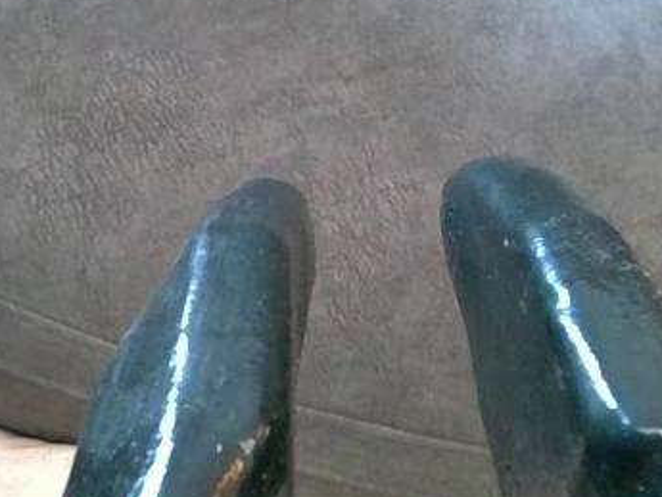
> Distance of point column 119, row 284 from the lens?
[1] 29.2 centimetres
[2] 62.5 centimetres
1
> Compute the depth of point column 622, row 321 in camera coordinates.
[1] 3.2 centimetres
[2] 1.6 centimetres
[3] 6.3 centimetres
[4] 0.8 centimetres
3
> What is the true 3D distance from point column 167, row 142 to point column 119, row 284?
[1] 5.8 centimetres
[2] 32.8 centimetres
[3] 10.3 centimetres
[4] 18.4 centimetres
1
